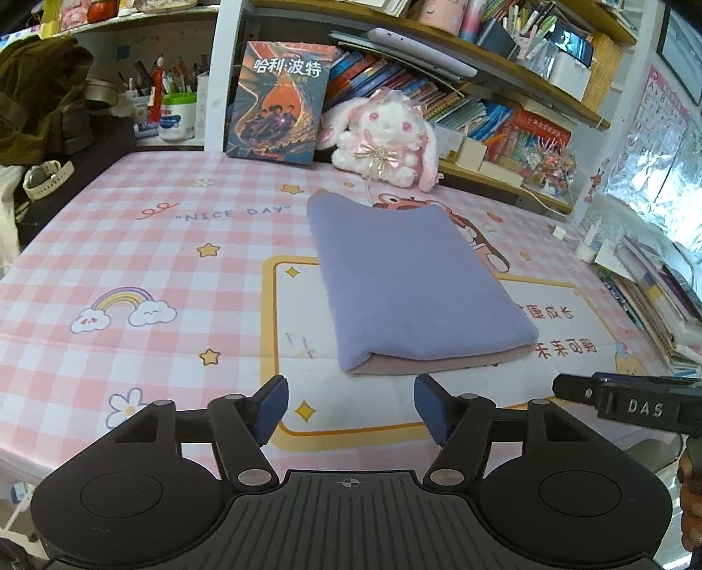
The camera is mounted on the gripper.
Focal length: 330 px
is pixel (369, 129) closer than 300 millimeters to the camera -> Nope.
Guess how far pixel (193, 245) is from the lens. Answer in millimetres. -> 327 millimeters.
Need the closer of pixel (259, 276) and pixel (141, 174) to the camera. -> Pixel (259, 276).
From where this photo was taken, how far away is pixel (537, 265) (millimetres)? -> 497 millimeters.
Can you tell how far pixel (486, 260) is from the camera (millimetres)? -> 451 millimeters.
Where along the depth axis is pixel (223, 35), counting from the camera (millimetres)? -> 397 millimeters.
